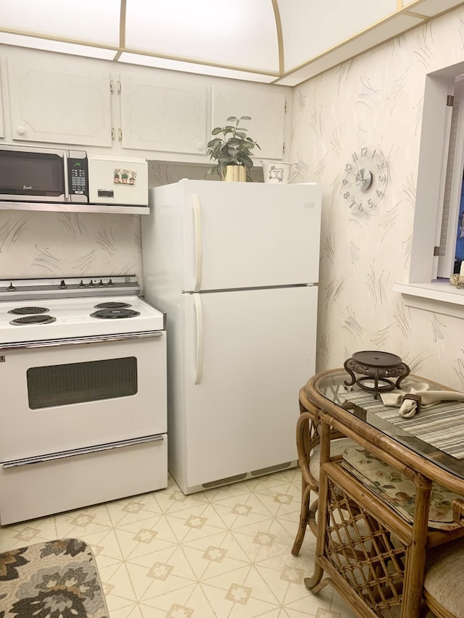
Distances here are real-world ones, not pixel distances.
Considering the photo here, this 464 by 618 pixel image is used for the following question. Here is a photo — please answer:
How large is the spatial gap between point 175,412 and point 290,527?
784mm

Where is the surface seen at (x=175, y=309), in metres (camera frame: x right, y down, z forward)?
(-0.28, 0.00, 2.34)

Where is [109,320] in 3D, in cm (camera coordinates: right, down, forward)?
(-56, 5, 216)

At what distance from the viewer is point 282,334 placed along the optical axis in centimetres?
245

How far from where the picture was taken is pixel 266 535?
213 cm

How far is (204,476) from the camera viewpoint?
240cm

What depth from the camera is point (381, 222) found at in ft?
7.24

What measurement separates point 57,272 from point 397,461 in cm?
209

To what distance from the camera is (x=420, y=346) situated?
2.04 meters

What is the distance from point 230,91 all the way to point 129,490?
7.24 ft

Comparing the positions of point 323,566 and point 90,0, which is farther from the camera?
point 90,0

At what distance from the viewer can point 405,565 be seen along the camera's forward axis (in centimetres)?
131

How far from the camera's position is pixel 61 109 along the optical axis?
231 centimetres

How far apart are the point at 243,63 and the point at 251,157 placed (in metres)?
0.49

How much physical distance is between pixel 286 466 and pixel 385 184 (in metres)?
1.60

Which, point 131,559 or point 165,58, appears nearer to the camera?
point 131,559

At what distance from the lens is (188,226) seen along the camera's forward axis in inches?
83.5

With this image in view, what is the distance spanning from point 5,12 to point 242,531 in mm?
2539

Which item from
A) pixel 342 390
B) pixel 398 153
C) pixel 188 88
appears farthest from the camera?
pixel 188 88

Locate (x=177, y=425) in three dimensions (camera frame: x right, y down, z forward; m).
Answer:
(-0.28, 0.60, 2.42)

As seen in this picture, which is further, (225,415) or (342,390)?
(225,415)

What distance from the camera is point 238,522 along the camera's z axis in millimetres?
2229

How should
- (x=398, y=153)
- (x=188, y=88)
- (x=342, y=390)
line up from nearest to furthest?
1. (x=342, y=390)
2. (x=398, y=153)
3. (x=188, y=88)
